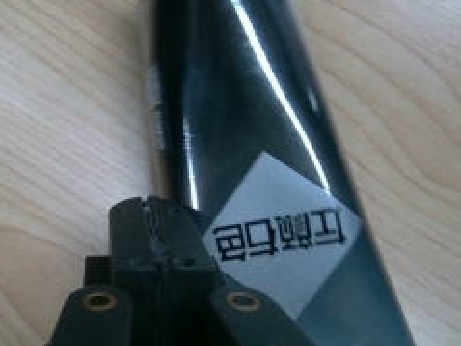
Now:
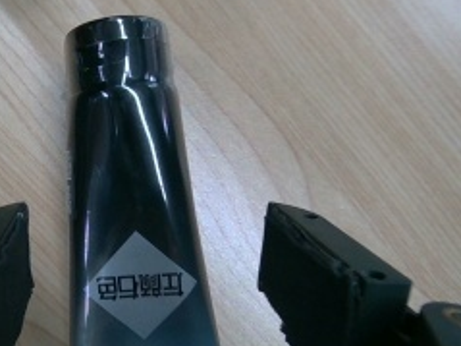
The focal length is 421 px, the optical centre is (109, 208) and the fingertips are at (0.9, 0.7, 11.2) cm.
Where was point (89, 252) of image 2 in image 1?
[198, 191]
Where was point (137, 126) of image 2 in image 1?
[231, 5]
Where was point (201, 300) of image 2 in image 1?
[369, 249]
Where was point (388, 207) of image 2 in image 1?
out of view
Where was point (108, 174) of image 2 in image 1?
[215, 76]
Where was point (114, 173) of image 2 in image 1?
[222, 72]
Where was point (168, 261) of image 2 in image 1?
[317, 192]
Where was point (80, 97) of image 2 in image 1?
out of view
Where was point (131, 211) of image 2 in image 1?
[251, 123]
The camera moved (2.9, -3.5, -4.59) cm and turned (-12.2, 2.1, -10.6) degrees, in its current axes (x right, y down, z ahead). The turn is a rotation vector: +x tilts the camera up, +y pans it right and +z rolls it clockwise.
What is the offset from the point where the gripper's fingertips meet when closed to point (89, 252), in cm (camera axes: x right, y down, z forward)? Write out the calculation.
Same point in image 1: (198, 191)
Lens distortion: small
Corrected for the turn = (198, 191) rotated by (12.2, -2.1, 10.6) degrees = (194, 116)
Shift in y = 116 - 252 = -136 px
Pixels from centre = 116 - 208 = -92 px
Depth = (focal length * move down - pixels from centre * move ahead) / shift = (421 * (-3.5) - (-92) * (-4.59)) / (-136) = (-1473.5 - 422.28) / (-136) = -1895.78 / (-136) = 13.9 cm
Right of the camera = (x - centre x) * depth / focal length = (89 - 109) * 13.9 / 421 = -0.7 cm
Down from the camera = (y - centre y) * depth / focal length = (252 - 208) * 13.9 / 421 = 1.5 cm
Offset = (right, down, depth) - fingertips = (-0.7, 1.5, 13.9) - (0.9, 0.7, 11.2) = (-1.6, 0.8, 2.7) cm
Between the fingers? no
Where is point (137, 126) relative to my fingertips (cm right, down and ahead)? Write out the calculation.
Same point in image 1: (231, 5)
Lens distortion: small
Corrected for the turn = (231, 5) rotated by (12.2, -2.1, 10.6) degrees = (278, -86)
Shift in y = -86 - 126 = -212 px
Pixels from centre = -86 - 208 = -294 px
Depth = (focal length * move down - pixels from centre * move ahead) / shift = (421 * (-3.5) - (-294) * (-4.59)) / (-212) = (-1473.5 - 1349.46) / (-212) = -2822.96 / (-212) = 13.3 cm
Right of the camera = (x - centre x) * depth / focal length = (137 - 109) * 13.3 / 421 = 0.9 cm
Down from the camera = (y - centre y) * depth / focal length = (126 - 208) * 13.3 / 421 = -2.6 cm
Offset = (right, down, depth) - fingertips = (0.9, -2.6, 13.3) - (0.9, 0.7, 11.2) = (0.0, -3.3, 2.1) cm
Between the fingers? no
